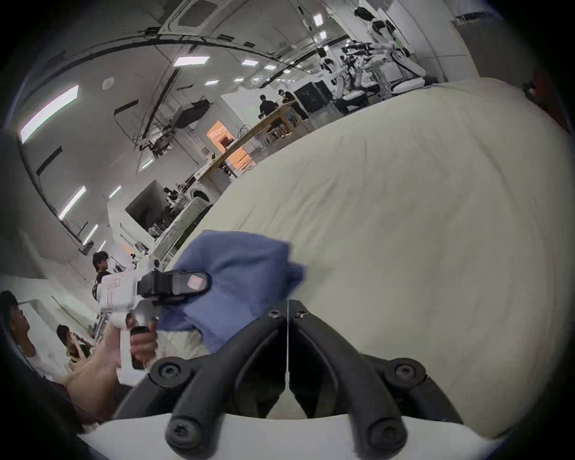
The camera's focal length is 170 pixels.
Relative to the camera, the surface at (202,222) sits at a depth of 100.2 cm.
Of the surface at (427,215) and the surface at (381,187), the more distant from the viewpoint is the surface at (381,187).
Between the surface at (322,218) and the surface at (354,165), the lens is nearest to the surface at (322,218).
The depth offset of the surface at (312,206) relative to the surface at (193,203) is -155.2 cm.
